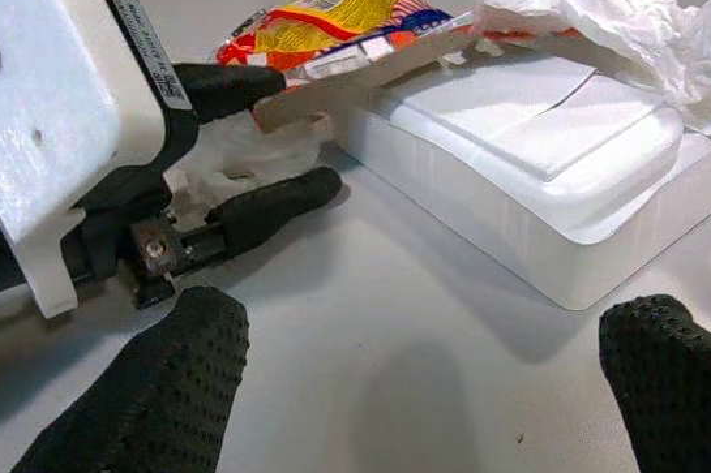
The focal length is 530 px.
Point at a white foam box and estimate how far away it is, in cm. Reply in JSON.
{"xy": [570, 177], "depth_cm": 15.3}
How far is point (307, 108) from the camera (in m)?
0.200
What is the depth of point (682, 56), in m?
0.166
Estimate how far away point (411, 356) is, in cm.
15.0
